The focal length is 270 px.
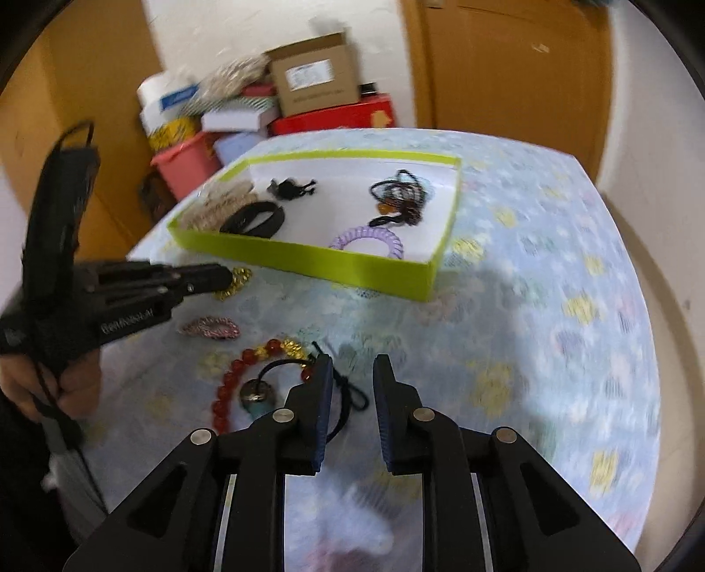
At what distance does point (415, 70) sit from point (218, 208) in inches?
34.51

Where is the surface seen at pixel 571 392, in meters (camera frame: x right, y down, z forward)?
(0.121, 0.054, 0.105)

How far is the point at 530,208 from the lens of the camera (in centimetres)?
20.5

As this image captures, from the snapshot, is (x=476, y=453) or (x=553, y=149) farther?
(x=553, y=149)

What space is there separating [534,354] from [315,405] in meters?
0.12

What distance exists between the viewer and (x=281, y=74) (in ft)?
1.97

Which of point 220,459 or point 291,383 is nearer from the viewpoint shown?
point 220,459

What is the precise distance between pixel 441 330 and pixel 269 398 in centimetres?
10.3

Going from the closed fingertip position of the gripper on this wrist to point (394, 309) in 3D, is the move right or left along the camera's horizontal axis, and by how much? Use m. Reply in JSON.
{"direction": "right", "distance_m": 0.025}

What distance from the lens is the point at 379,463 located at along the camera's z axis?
0.11m

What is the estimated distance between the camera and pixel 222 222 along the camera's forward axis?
253 millimetres

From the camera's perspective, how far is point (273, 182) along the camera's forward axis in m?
0.27

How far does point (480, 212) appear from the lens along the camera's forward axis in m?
0.21

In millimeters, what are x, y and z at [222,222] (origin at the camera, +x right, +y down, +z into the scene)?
(-134, -76, 253)

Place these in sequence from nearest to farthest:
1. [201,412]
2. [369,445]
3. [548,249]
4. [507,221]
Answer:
[369,445] → [201,412] → [548,249] → [507,221]

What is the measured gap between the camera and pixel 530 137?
762 millimetres

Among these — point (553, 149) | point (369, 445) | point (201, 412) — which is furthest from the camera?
point (553, 149)

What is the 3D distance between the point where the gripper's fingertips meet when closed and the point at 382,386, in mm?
35

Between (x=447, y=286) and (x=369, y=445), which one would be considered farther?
(x=447, y=286)

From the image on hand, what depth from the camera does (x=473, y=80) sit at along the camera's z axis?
644 millimetres

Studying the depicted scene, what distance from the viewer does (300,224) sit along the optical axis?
0.24 metres

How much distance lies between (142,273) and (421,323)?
200 mm

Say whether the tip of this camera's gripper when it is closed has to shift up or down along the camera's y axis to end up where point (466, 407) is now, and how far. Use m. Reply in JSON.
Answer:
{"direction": "down", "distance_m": 0.019}

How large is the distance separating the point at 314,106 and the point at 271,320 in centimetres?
80.2

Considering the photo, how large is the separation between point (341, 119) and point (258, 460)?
0.89 metres

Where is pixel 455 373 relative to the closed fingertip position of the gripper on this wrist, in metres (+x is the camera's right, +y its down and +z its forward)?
(0.054, 0.005, 0.001)

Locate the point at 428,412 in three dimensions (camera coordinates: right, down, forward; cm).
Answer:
(2.4, 3.7, 7.7)
